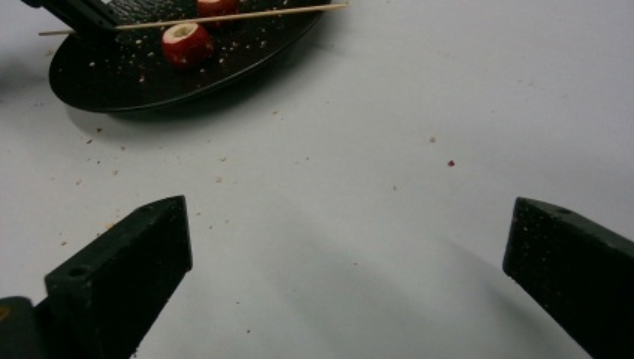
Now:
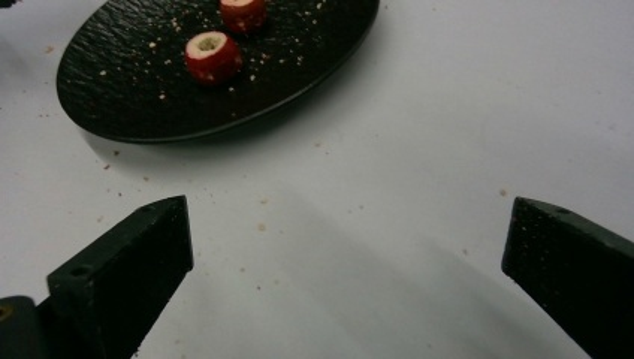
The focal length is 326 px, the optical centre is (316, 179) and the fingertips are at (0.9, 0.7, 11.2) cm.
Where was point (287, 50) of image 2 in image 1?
[254, 37]
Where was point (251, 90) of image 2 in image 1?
[219, 69]
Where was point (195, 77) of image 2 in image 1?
[170, 61]
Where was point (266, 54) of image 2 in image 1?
[236, 43]
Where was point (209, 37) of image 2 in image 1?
[184, 27]
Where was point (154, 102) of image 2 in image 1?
[134, 84]
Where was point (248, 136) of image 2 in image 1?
[216, 110]
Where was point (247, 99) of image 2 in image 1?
[214, 74]
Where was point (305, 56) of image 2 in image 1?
[269, 40]
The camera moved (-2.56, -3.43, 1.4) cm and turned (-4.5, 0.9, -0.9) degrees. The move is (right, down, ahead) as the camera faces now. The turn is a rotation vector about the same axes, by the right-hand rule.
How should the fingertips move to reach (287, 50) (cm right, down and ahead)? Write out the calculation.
In image 1: (254, 37)
Lens distortion: small
Without the rotation = (254, 37) rotated by (4.5, -0.9, 0.9) degrees = (249, 4)
Parallax in y = 4 − 50 = -46 px
Pixels from centre = 4 − 179 = -175 px
Depth = (focal length × move down − pixels from centre × move ahead) / parallax = (326 × (-3.43) − (-175) × 1.4) / (-46) = (-1118.18 − (-245)) / (-46) = -873.18 / (-46) = 19.0 cm
Right of the camera = (x − centre x) × depth / focal length = (287 − 316) × 19.0 / 326 = -1.7 cm
Down from the camera = (y − centre y) × depth / focal length = (50 − 179) × 19.0 / 326 = -7.5 cm
Offset = (right, down, depth) − fingertips = (-1.7, -7.5, 19.0) − (0.9, 0.7, 11.2) = (-2.6, -8.2, 7.8) cm
Would the fingertips close on that exact spot? no
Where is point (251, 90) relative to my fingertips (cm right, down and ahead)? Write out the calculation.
In image 1: (219, 69)
Lens distortion: small
Without the rotation = (219, 69) rotated by (4.5, -0.9, 0.9) degrees = (212, 37)
Parallax in y = 37 − 90 = -53 px
Pixels from centre = 37 − 179 = -142 px
Depth = (focal length × move down − pixels from centre × move ahead) / parallax = (326 × (-3.43) − (-142) × 1.4) / (-53) = (-1118.18 − (-198.8)) / (-53) = -919.38 / (-53) = 17.3 cm
Right of the camera = (x − centre x) × depth / focal length = (251 − 316) × 17.3 / 326 = -3.4 cm
Down from the camera = (y − centre y) × depth / focal length = (90 − 179) × 17.3 / 326 = -4.7 cm
Offset = (right, down, depth) − fingertips = (-3.4, -4.7, 17.3) − (0.9, 0.7, 11.2) = (-4.3, -5.4, 6.1) cm
Would the fingertips close on that exact spot? no
